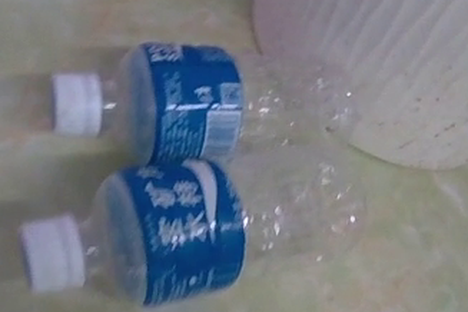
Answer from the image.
Check whether the bottle at (173, 231) measures more than 30 millimeters from side to side. True or false? Answer: True.
What would a ruler say the bottle at (173, 231) is, lengthwise? Roughly is fine. Tell me briefly. Answer: 160 millimeters, roughly.
